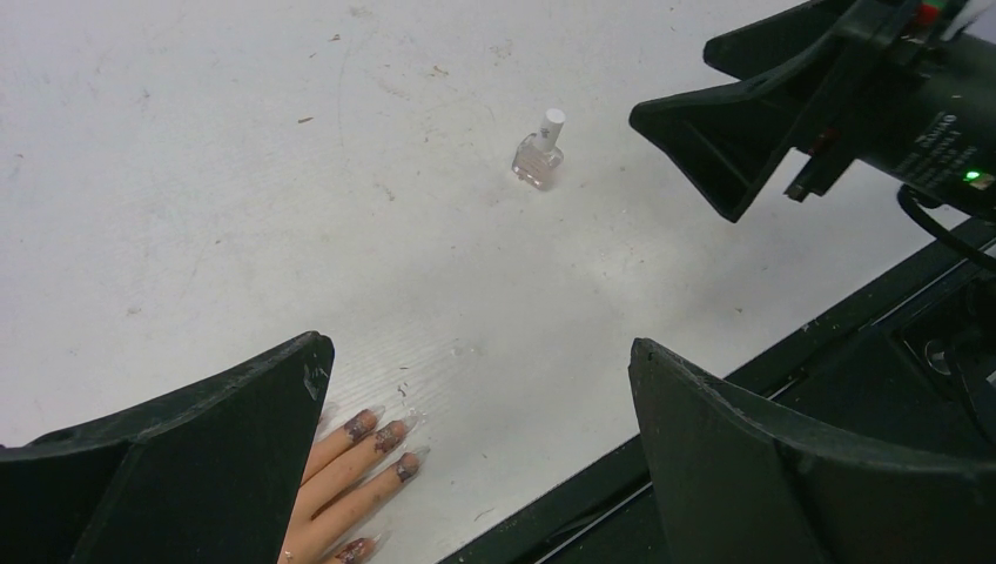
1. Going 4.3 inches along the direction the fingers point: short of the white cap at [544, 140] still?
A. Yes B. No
A
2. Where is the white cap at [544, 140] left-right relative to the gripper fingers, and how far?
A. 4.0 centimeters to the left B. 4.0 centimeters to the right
B
